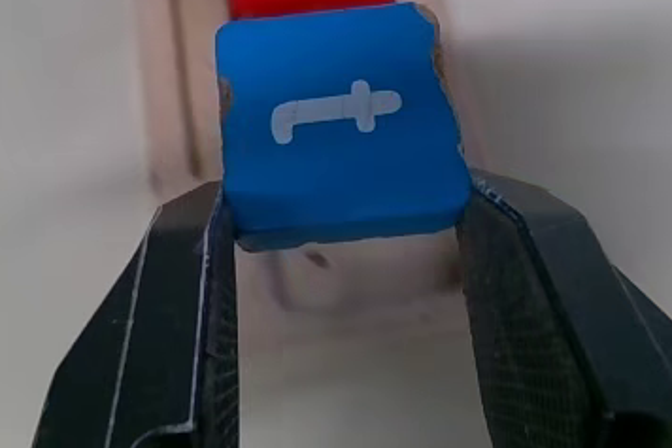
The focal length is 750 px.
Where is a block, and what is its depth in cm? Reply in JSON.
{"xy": [340, 131], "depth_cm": 10.0}
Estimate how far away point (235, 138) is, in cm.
10.0
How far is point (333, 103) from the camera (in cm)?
10.2
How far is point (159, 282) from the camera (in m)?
0.072
